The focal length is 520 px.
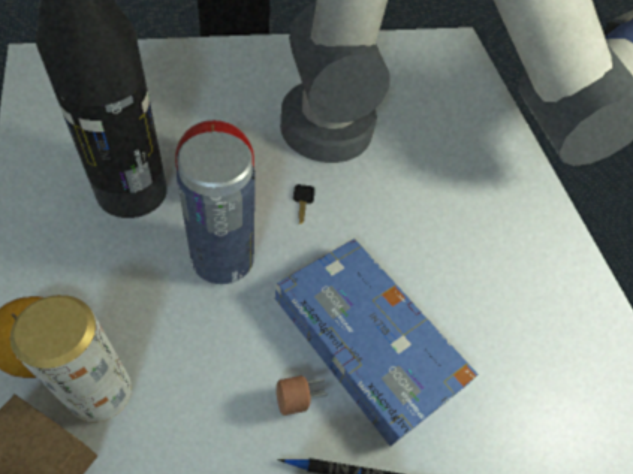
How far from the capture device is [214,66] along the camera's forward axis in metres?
0.706

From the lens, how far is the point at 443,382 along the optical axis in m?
0.449

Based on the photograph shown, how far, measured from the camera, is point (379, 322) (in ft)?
1.562

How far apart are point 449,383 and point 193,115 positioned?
0.433 meters

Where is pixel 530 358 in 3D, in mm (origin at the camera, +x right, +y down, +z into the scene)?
(210, 120, 508)

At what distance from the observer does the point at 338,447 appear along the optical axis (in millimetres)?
437

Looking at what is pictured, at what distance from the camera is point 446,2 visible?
231.0 centimetres

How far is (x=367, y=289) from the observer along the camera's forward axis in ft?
1.624

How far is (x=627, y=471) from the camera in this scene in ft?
1.488

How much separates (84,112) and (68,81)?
1.19 inches

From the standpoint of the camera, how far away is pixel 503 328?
1.721 ft

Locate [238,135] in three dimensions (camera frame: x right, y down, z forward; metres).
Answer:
(-0.080, -0.103, 0.541)
